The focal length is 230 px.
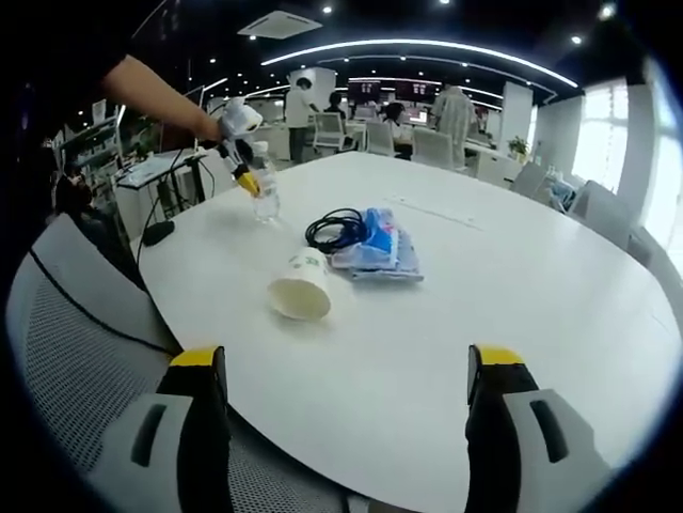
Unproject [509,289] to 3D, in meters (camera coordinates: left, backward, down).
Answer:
(-0.290, -0.320, 0.065)

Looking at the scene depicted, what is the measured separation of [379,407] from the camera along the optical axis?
182mm

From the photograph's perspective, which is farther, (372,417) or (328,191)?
(328,191)

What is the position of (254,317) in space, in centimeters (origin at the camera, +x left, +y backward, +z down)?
(12.0, -26.9, 8.6)

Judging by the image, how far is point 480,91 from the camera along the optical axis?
3.795 m

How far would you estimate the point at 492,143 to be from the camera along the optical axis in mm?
4183

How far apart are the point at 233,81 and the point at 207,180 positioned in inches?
198.79

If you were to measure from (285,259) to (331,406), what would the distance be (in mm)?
253

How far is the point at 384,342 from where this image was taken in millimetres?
248

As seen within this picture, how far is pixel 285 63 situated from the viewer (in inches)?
167.80

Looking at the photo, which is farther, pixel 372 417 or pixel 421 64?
pixel 421 64

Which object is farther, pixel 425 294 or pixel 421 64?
pixel 421 64

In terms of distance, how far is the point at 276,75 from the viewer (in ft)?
14.598

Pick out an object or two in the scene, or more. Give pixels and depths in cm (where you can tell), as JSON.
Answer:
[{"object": "coiled black cable", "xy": [336, 227]}, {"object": "paper cup", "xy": [301, 289], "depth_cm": 25.1}, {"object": "clear bottle", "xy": [265, 198]}, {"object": "blue packet", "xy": [379, 246], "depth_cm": 33.8}, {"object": "big white table", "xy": [512, 321], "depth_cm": 26.1}, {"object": "mesh chair", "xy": [64, 321]}]

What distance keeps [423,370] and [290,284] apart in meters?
0.178

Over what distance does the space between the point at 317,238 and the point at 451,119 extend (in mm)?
2599

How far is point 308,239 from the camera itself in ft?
1.294

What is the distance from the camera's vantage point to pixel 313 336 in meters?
0.253
